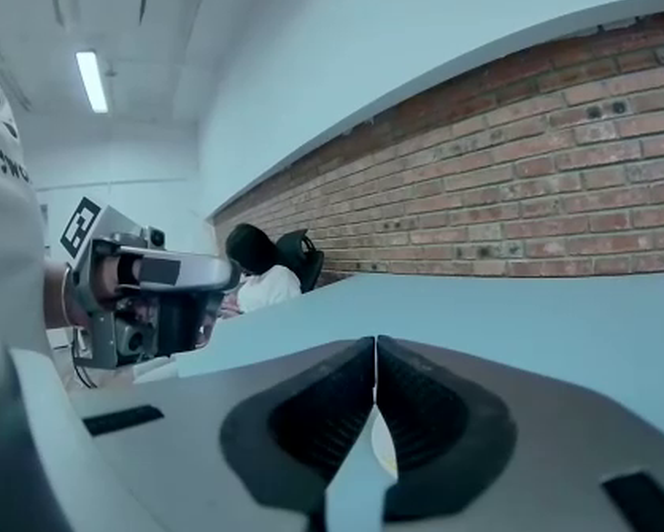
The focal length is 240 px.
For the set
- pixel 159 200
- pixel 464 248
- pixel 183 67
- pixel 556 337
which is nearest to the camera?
pixel 556 337

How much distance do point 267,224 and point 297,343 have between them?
1.58m

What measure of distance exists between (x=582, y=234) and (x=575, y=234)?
0.02 m

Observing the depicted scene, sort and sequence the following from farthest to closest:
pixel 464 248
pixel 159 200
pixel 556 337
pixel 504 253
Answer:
pixel 159 200 > pixel 464 248 > pixel 504 253 > pixel 556 337

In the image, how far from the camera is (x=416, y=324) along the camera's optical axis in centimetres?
53.2

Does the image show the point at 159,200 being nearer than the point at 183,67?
No

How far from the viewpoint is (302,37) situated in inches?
37.26

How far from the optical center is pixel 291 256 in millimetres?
1164

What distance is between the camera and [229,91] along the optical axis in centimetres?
194.3

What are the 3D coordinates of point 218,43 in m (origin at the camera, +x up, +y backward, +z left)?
(2.283, -1.846, 1.356)

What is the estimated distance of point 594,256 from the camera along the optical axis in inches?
16.16

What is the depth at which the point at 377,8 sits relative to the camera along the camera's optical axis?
0.58 metres

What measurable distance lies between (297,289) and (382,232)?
0.45 metres

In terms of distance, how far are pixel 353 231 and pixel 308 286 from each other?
13.36 inches

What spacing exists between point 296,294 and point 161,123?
430.2 cm

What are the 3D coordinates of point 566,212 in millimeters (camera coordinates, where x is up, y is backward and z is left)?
(121, -447, -625)

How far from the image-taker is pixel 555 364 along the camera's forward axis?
10.27 inches

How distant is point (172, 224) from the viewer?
3593 mm

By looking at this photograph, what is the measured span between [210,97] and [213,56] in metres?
0.62

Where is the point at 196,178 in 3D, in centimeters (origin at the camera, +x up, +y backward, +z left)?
(138.3, -371.8, 234.8)

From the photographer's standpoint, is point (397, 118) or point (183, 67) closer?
point (397, 118)

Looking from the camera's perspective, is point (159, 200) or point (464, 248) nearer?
point (464, 248)

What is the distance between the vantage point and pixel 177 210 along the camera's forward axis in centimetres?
361.5
